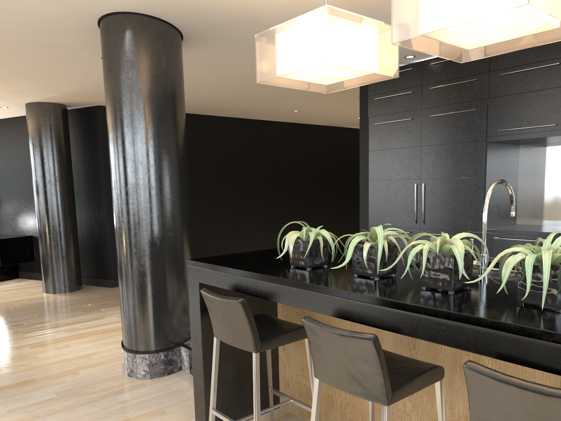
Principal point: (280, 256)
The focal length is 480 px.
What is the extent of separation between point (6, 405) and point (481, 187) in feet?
14.4

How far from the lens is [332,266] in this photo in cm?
248

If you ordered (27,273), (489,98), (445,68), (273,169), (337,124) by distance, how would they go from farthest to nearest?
(337,124), (273,169), (27,273), (445,68), (489,98)

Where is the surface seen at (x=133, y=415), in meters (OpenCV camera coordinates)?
(-0.98, 1.05, 3.22)

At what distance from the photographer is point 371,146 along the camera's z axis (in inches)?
220

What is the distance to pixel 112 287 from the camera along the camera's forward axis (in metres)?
7.48

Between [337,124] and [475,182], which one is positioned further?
[337,124]

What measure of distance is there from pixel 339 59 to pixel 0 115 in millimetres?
7529

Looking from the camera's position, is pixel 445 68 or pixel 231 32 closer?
pixel 231 32

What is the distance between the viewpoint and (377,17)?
3.67m

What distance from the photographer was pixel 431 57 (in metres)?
4.87

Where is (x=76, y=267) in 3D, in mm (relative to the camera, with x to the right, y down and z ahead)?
(-3078, 164, 7294)

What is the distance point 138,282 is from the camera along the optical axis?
3.72m

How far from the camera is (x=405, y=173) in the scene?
17.3 ft

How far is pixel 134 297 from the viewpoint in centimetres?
375

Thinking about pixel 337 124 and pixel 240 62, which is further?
pixel 337 124

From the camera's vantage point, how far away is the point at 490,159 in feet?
15.2

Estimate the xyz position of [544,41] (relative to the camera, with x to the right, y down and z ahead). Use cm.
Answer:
(110, -90, 202)

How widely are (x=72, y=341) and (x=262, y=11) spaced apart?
353cm

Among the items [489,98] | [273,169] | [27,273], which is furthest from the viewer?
[273,169]

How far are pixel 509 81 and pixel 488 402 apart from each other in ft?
12.6

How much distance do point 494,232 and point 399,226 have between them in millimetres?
1094

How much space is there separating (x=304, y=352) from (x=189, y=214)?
5.69 feet
